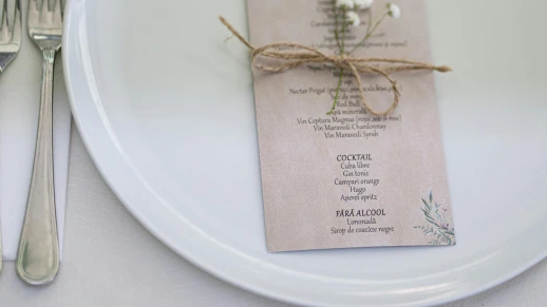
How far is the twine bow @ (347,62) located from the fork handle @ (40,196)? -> About 18.2 centimeters
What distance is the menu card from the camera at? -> About 62.0 centimeters
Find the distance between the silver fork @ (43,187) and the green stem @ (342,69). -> About 17.6 centimeters
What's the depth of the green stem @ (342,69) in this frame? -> About 63.7 centimeters
